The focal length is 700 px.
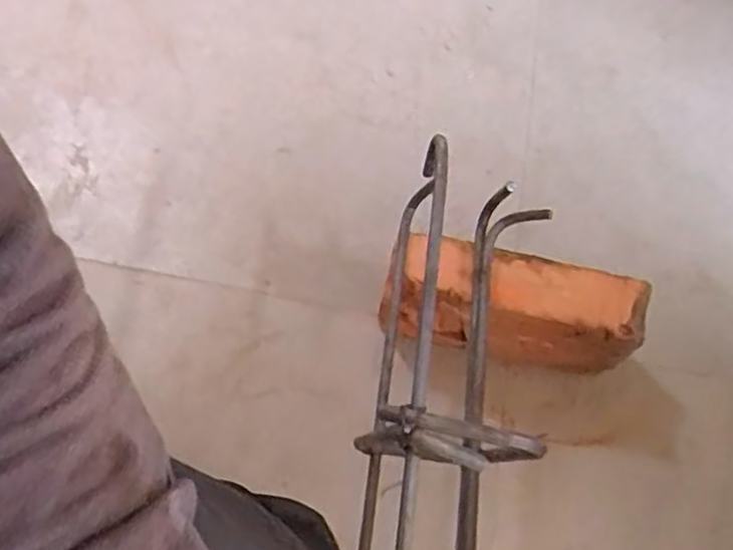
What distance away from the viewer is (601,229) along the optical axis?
2.069ft

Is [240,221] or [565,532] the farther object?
[240,221]

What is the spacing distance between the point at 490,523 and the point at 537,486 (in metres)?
0.047

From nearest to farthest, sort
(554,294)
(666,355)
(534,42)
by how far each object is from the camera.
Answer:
1. (554,294)
2. (666,355)
3. (534,42)

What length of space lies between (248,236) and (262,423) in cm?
16.5

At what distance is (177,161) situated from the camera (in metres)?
0.638

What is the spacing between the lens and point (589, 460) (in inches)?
21.89

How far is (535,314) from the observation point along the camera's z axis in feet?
1.640

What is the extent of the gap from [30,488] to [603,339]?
15.14 inches

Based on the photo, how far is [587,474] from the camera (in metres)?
0.551

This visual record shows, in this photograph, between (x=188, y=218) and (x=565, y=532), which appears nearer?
(x=565, y=532)

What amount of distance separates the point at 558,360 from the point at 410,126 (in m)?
0.265

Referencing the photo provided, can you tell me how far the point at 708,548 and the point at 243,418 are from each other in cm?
37.0

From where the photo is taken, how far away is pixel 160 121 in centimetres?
65.3

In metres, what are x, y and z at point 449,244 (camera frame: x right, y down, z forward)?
(0.060, -0.022, 0.513)

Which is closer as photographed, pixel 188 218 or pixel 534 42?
pixel 188 218

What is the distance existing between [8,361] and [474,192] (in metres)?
0.473

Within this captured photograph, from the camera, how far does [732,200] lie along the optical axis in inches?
25.22

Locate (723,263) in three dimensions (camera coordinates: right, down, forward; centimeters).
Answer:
(31.6, -1.0, 62.2)

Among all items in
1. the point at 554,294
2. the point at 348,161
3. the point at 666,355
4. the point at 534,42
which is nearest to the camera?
the point at 554,294

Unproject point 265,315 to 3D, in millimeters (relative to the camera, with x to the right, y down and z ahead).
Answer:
(-85, 34, 589)

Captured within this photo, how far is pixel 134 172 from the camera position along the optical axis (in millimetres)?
633

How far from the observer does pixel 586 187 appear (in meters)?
0.647
